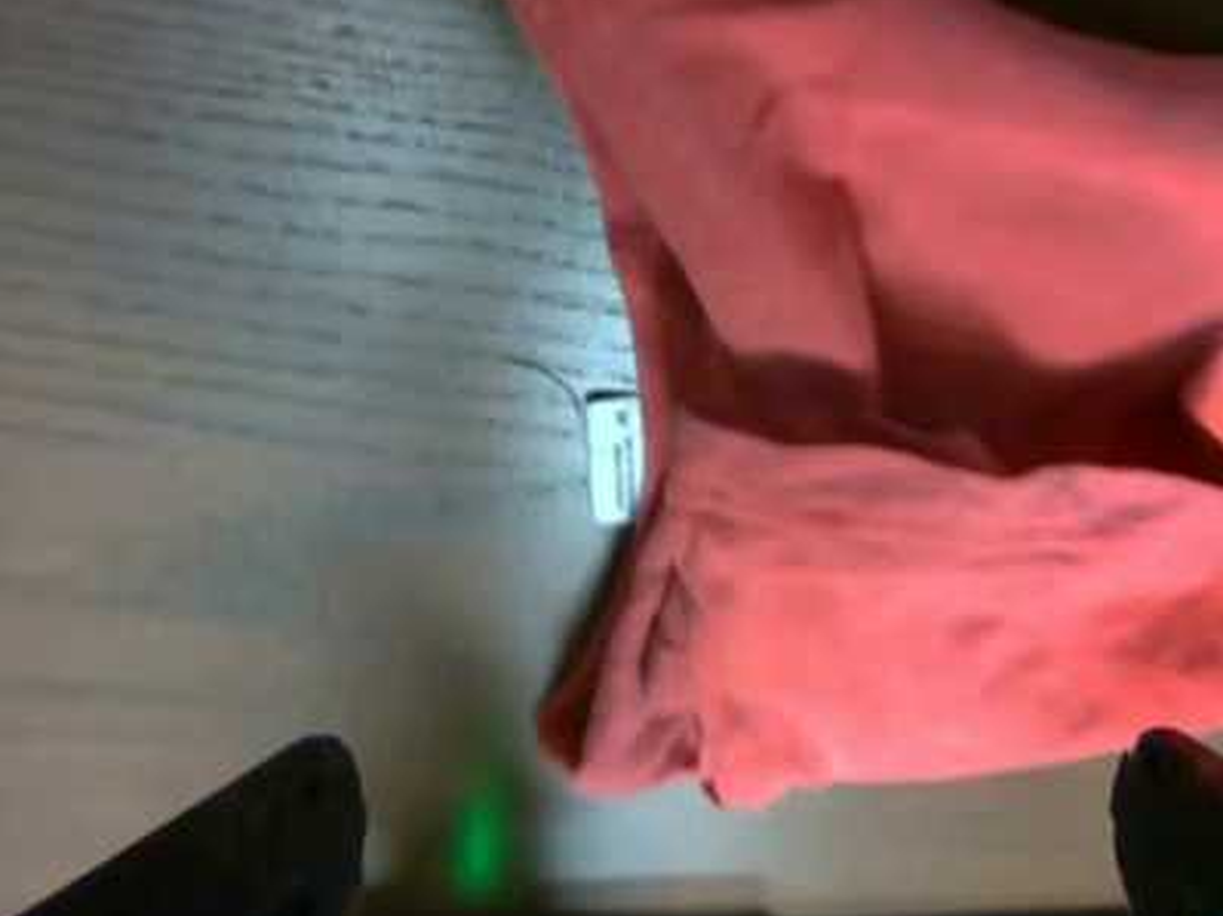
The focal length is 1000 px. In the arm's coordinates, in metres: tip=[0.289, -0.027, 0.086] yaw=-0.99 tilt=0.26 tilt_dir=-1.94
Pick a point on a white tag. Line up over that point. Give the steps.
White tag: at (616, 425)
Where the gripper would land: (657, 330)
Error right in the image ~ -0.008 m
Error up in the image ~ -0.033 m
Image right, in the arm's axes = (cos(yaw), sin(yaw)) = (cos(-0.99), sin(-0.99)) = (0.549, -0.836)
Image up, in the arm's axes = (-sin(yaw), cos(yaw)) = (0.836, 0.549)
Move = error right * image right + error up * image up = -0.008 * (0.549, -0.836) + (-0.033) * (0.836, 0.549) = (-0.032, -0.011) m
Target = tip + move = (0.289, -0.027) + (-0.032, -0.011) = (0.257, -0.038) m
Distance to move = sqrt((-0.032)**2 + (-0.011)**2) = 0.034 m
Lined up to begin with (within 0.02 m)? 0.034 >= 0.02, so no
